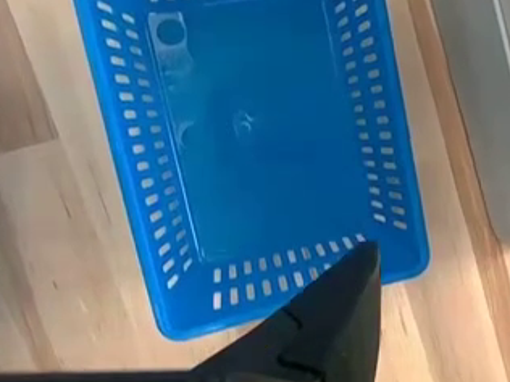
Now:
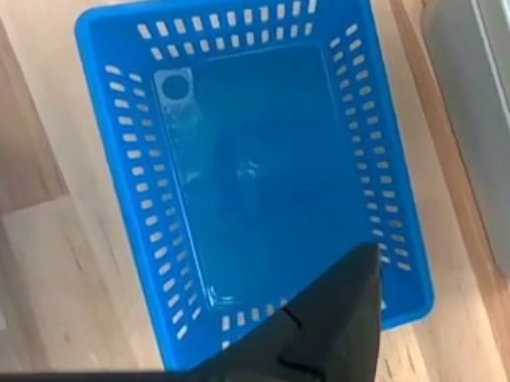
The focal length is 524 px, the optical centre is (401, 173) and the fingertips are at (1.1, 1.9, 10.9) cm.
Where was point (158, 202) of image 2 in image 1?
[151, 149]
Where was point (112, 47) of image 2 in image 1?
out of view
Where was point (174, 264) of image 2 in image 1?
[165, 212]
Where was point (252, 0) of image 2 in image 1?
out of view
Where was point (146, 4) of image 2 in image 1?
out of view
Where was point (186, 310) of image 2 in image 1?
[177, 260]
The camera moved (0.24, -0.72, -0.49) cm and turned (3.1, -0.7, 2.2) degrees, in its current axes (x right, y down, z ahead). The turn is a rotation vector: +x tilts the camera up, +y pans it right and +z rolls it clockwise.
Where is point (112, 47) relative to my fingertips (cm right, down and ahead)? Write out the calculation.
In image 1: out of view, so can't triangulate
Estimated depth ≈ 20.5 cm
Right of the camera ≈ -11.5 cm
Down from the camera ≈ -5.0 cm
Offset = (right, down, depth) - fingertips = (-11.5, -5.0, 20.5) - (1.1, 1.9, 10.9) = (-12.6, -6.9, 9.6) cm
Is that point where the fingertips would close? no
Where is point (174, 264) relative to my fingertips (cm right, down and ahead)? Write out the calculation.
In image 1: (165, 212)
Lens distortion: small
Corrected for the turn = (165, 212) rotated by (-3.1, 0.7, -2.2) degrees = (173, 249)
Parallax in y = 249 - 264 = -15 px
Pixels from centre = 249 - 173 = 76 px
Depth = (focal length × move down - pixels from centre × move ahead) / parallax = (524 × (-0.72) - 76 × (-0.49)) / (-15) = (-377.28 - (-37.24)) / (-15) = -340.04 / (-15) = 22.7 cm
Right of the camera = (x - centre x) × depth / focal length = (174 - 401) × 22.7 / 524 = -9.8 cm
Down from the camera = (y - centre y) × depth / focal length = (264 - 173) × 22.7 / 524 = 3.9 cm
Offset = (right, down, depth) - fingertips = (-9.8, 3.9, 22.7) - (1.1, 1.9, 10.9) = (-10.9, 2.0, 11.8) cm
Is that point where the fingertips would close? no
